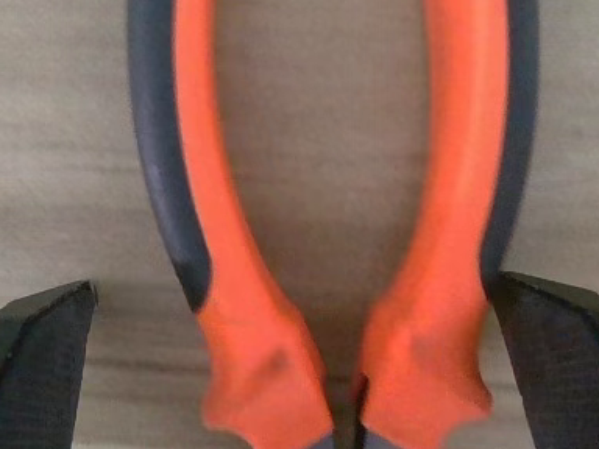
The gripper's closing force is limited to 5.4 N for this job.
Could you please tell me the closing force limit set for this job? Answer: 5.4 N
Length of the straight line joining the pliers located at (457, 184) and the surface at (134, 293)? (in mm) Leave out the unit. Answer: 55
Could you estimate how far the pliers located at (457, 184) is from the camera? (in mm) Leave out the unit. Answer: 90
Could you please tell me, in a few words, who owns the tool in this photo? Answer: Can't tell from the photo.
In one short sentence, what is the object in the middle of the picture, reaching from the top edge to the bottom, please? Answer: It is a pair of pliers, with its handles in view.
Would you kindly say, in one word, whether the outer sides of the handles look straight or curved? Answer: Curved
